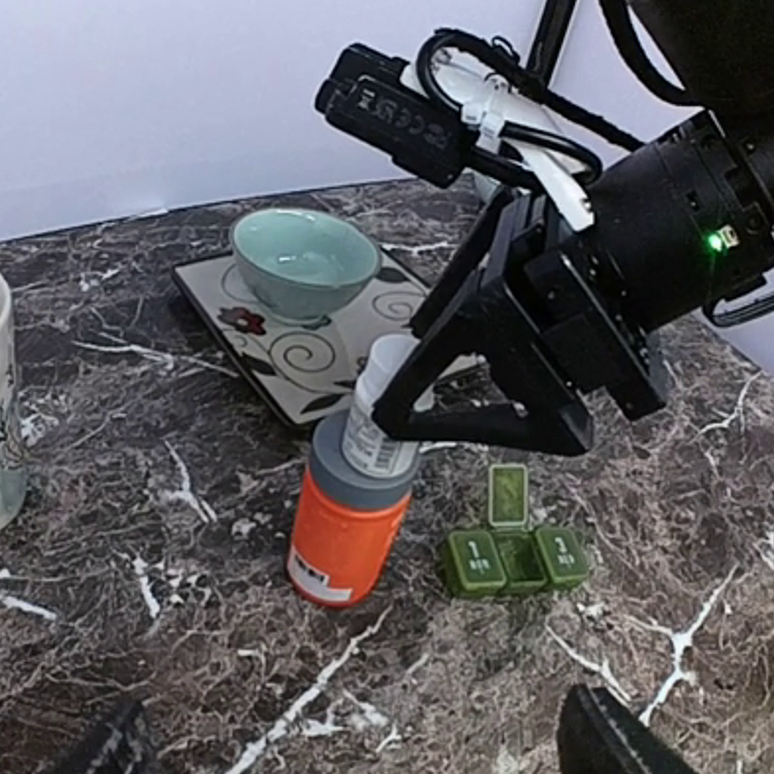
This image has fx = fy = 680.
left or right: which way must the pill-box at x=515, y=562 shift to be centred horizontally in the frame?
left
Left or right: which way does the bottle at x=347, y=528 travel to reach the pill-box at x=515, y=562 in this shot?
right
i'm wondering: would 0.3 metres forward leave the fingertips short of the bottle at x=347, y=528? Reply YES or NO.
NO
